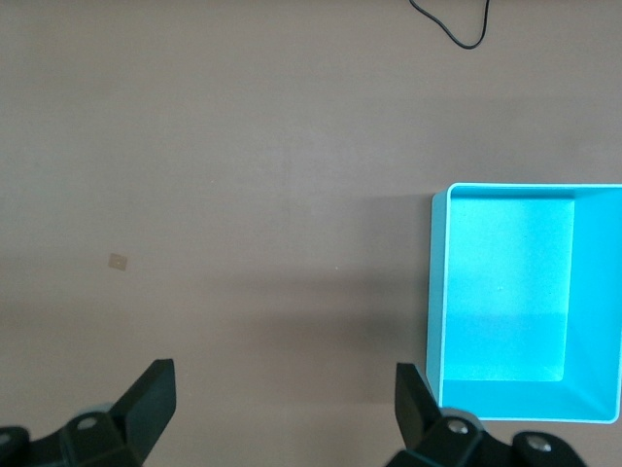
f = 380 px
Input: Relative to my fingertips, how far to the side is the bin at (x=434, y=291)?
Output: 0.194 meters to the right to line up with the bin at (x=434, y=291).
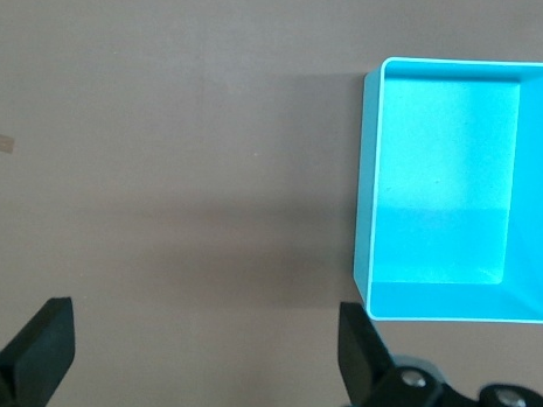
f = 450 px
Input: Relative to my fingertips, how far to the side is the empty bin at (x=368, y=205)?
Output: 0.177 meters to the right to line up with the empty bin at (x=368, y=205).
